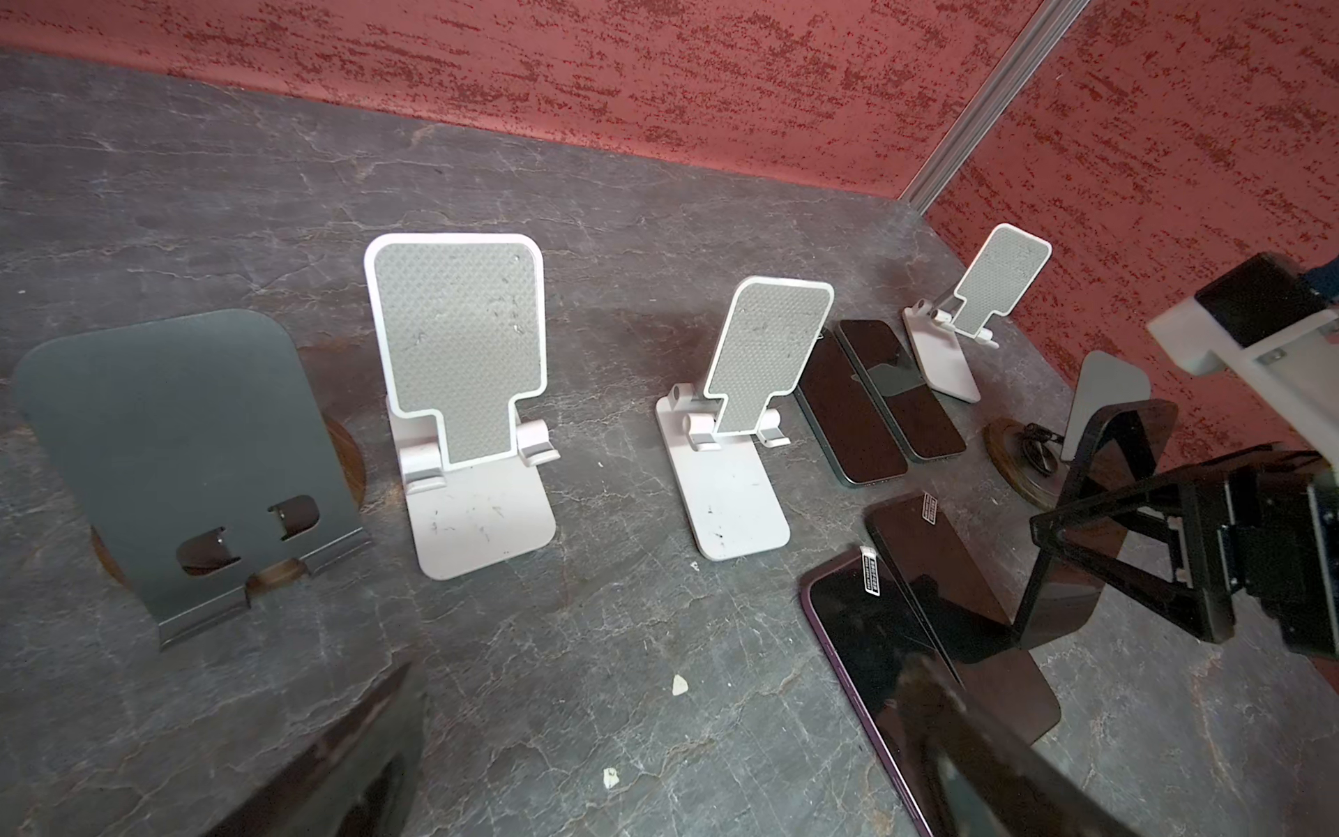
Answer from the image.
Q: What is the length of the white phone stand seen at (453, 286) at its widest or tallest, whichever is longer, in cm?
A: About 14.4 cm
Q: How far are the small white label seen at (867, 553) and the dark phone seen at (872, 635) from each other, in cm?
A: About 4.8 cm
